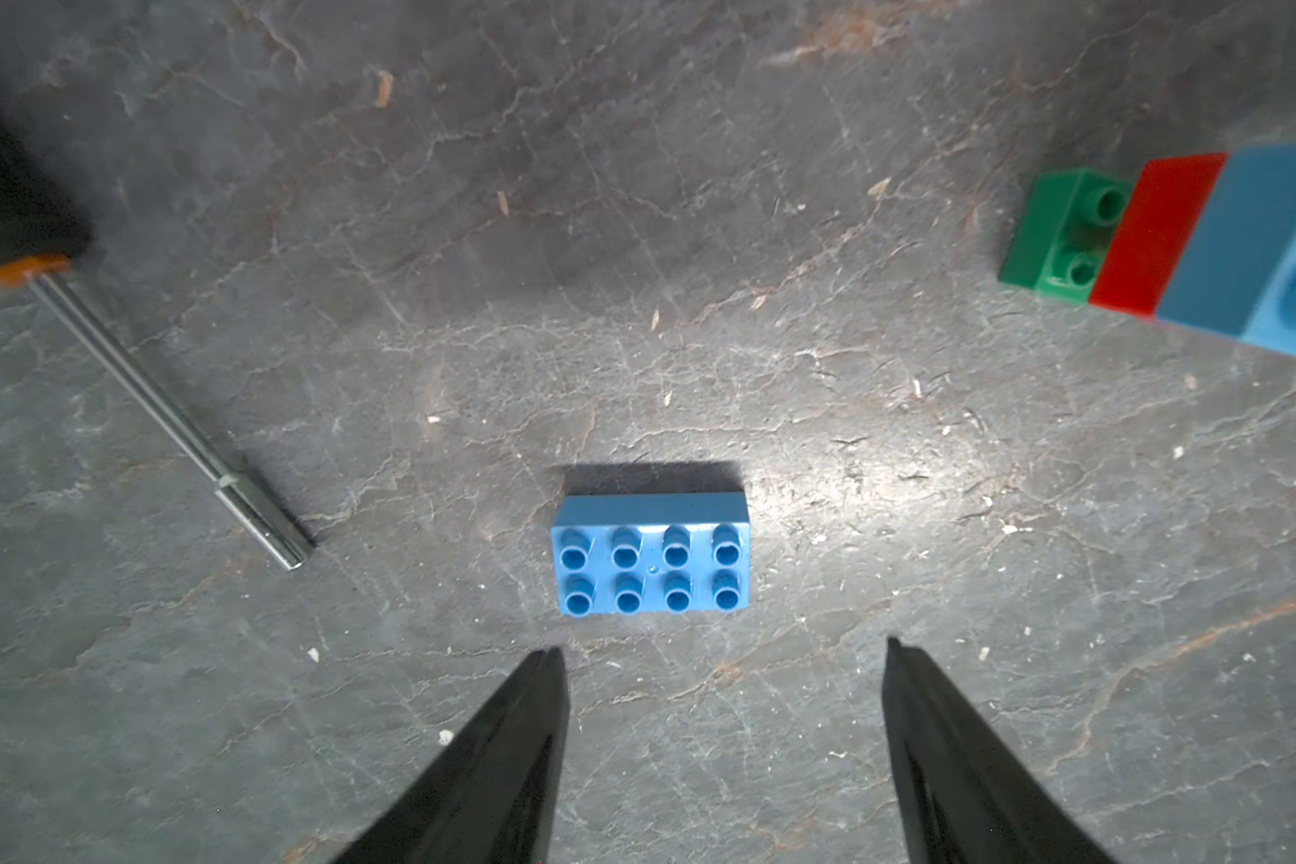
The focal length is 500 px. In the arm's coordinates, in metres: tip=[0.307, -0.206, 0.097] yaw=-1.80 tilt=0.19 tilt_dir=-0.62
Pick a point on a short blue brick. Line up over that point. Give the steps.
Short blue brick: at (647, 553)
Spot straight below the gripper: (699, 480)
Gap right in the image ≈ -0.018 m
Gap up in the image ≈ -0.015 m
Image right, in the arm's axes = (cos(yaw), sin(yaw)) = (cos(-1.80), sin(-1.80)) = (-0.227, -0.974)
Image up, in the arm's axes = (-sin(yaw), cos(yaw)) = (0.974, -0.227)
Move = gap right × image right + gap up × image up = -0.018 × (-0.227, -0.974) + (-0.015) × (0.974, -0.227) = (-0.011, 0.021) m
Goal = tip + move = (0.307, -0.206) + (-0.011, 0.021) = (0.296, -0.185) m
Distance to move = √((-0.011)² + 0.021²) = 0.024 m
Lined up before the move (within 0.02 m)? 0.024 ≥ 0.02, so no
